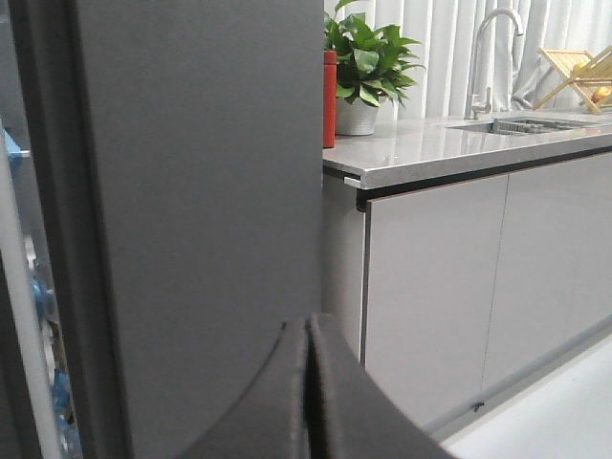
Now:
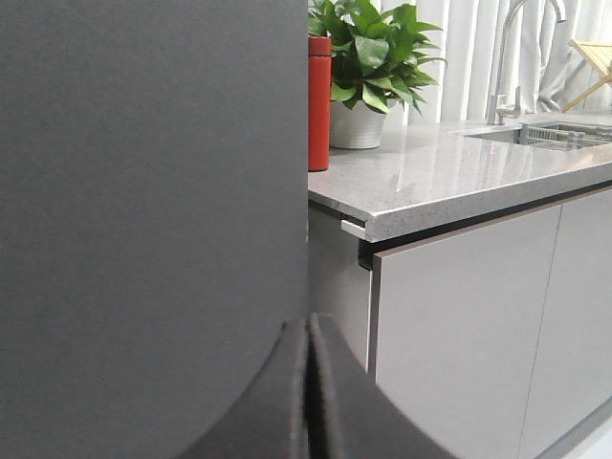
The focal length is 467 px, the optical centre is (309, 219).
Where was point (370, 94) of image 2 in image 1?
[365, 92]
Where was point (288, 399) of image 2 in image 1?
on the gripper
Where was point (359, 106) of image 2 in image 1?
[357, 102]
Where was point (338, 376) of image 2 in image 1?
on the gripper
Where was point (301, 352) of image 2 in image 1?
on the gripper
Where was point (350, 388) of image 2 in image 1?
on the gripper
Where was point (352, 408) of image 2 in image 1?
on the gripper
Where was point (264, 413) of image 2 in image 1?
on the gripper
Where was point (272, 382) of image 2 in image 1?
on the gripper
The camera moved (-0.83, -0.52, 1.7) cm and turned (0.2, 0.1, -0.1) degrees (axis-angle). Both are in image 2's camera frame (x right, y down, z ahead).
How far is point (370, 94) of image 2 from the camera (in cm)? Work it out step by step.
Same point in image 1: (365, 92)
Lens distortion: small
Corrected for the turn = (365, 92) rotated by (-0.2, -0.1, 0.1) degrees = (364, 94)
Parallax in x = 364 - 370 = -6 px, too small to triangulate
Estimated depth ≈ 99.4 cm
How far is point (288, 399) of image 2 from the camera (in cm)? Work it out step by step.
Same point in image 1: it moves with the camera, so can't triangulate
Estimated depth ≈ 7.7 cm
